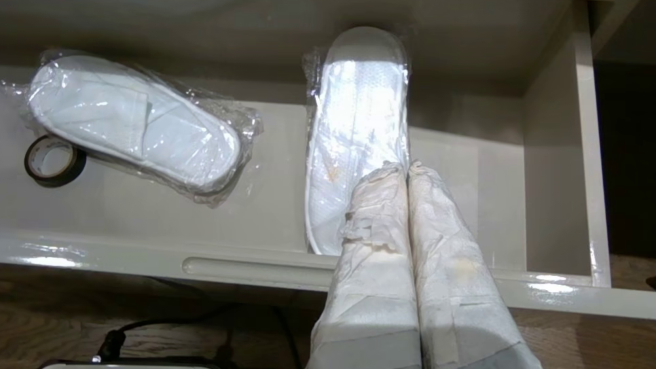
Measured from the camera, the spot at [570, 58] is 13.4 inches away.
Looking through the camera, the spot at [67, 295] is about 34.7 inches away.
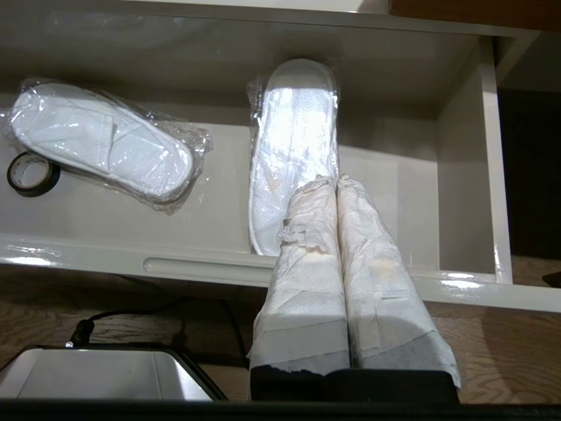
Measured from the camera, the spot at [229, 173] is 19.8 inches away.
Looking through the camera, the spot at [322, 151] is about 16.4 inches away.
